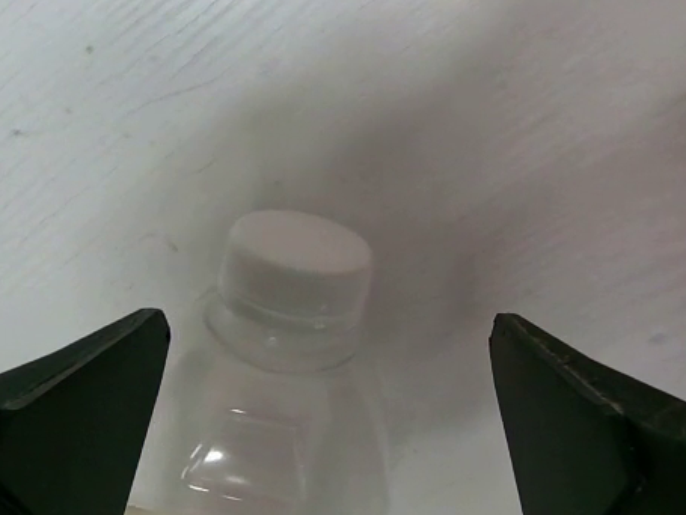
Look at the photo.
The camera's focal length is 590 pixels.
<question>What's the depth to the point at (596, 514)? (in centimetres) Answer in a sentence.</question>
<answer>Seen from the camera, the point at (596, 514) lies at a depth of 8.4 centimeters.</answer>
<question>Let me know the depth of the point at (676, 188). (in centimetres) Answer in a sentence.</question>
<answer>In this image, the depth of the point at (676, 188) is roughly 18.9 centimeters.</answer>
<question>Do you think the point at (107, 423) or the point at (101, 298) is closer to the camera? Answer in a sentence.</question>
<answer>Between the point at (107, 423) and the point at (101, 298), the one closer to the camera is the point at (107, 423).</answer>
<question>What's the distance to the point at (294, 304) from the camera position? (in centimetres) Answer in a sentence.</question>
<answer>The distance from the camera to the point at (294, 304) is 20.0 centimeters.</answer>
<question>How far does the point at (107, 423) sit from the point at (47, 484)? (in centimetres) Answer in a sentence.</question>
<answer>The direct distance between the point at (47, 484) and the point at (107, 423) works out to 2.2 centimeters.</answer>
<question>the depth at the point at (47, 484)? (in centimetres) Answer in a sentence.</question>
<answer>As far as I can tell, the point at (47, 484) is 9.4 centimeters from the camera.</answer>
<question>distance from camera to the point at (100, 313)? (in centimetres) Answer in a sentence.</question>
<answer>Along the camera's viewing axis, the point at (100, 313) is 20.9 centimeters out.</answer>
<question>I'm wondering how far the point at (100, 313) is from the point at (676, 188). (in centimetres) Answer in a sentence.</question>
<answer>As the crow flies, the point at (676, 188) to the point at (100, 313) is 20.0 centimeters.</answer>
